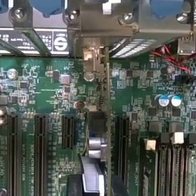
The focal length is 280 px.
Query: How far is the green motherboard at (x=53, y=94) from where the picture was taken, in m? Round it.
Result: 0.21 metres, roughly.
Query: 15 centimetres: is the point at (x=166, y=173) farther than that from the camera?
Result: Yes.
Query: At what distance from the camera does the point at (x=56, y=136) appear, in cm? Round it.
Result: Depth: 22 centimetres.
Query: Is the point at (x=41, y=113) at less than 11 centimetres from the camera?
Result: No.
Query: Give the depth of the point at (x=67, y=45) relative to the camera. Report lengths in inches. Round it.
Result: Close to 6 inches.
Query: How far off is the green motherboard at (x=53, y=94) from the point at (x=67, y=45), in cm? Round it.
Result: The distance is about 7 centimetres.
